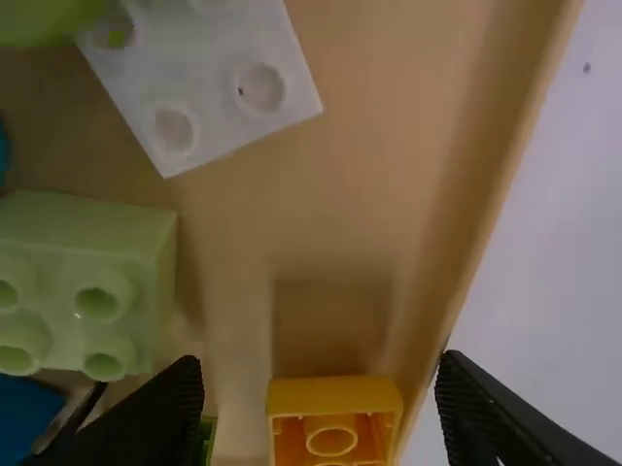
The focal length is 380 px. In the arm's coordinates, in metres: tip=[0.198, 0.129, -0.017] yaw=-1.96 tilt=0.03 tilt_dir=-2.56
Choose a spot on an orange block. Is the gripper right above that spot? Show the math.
Orange block: pixel (332, 397)
Going straight down, the gripper lands at: (321, 374)
Offset right in the image ≈ 0.002 m
Offset up in the image ≈ 0.000 m
Image right, in the arm's axes = (cos(yaw), sin(yaw)) = (cos(-1.96), sin(-1.96)) = (-0.379, -0.925)
Image up, in the arm's axes = (-sin(yaw), cos(yaw)) = (0.925, -0.379)
Move = offset right × image right + offset up × image up = 0.002 × (-0.379, -0.925) + 0.000 × (0.925, -0.379) = (-0.001, -0.002) m
Target = tip + move = (0.198, 0.129) + (-0.001, -0.002) = (0.197, 0.127) m
Length of the move = √((-0.001)² + (-0.002)²) = 0.002 m
Lined up (within 0.02 m)? 0.002 < 0.02, so yes
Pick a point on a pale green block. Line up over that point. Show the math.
Pale green block: pixel (82, 282)
Going straight down, the gripper lands at: (321, 374)
Offset right in the image ≈ -0.042 m
Offset up in the image ≈ 0.037 m
Image right, in the arm's axes = (cos(yaw), sin(yaw)) = (cos(-1.96), sin(-1.96)) = (-0.379, -0.925)
Image up, in the arm's axes = (-sin(yaw), cos(yaw)) = (0.925, -0.379)
Move = offset right × image right + offset up × image up = -0.042 × (-0.379, -0.925) + 0.037 × (0.925, -0.379) = (0.050, 0.025) m
Target = tip + move = (0.198, 0.129) + (0.050, 0.025) = (0.248, 0.154) m
Length of the move = √(0.050² + 0.025²) = 0.056 m
Lined up before moving (within 0.02 m)? 0.056 ≥ 0.02, so no
